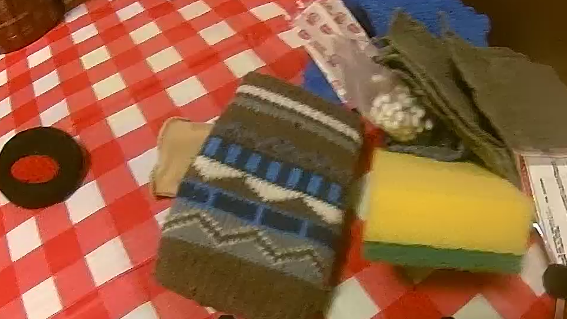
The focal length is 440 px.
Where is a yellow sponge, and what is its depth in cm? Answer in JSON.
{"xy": [434, 213], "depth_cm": 17.5}
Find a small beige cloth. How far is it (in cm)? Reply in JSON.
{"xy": [181, 139], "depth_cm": 25.4}
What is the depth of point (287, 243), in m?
0.225
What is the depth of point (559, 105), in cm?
29.9
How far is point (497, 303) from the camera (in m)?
0.246
